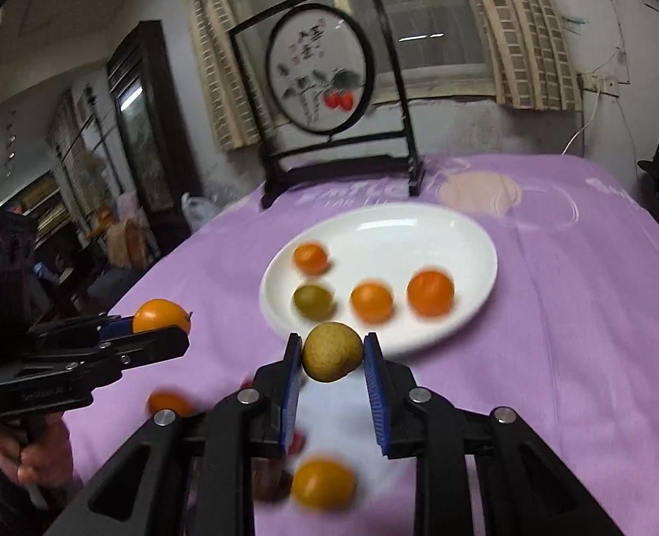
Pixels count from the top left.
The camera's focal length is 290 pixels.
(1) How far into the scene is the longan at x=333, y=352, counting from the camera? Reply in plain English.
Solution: It's about 4.3 inches away.
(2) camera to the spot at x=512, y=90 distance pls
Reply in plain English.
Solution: It's about 24.6 inches away.
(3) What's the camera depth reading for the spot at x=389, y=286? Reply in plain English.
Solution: Close to 11.8 inches.
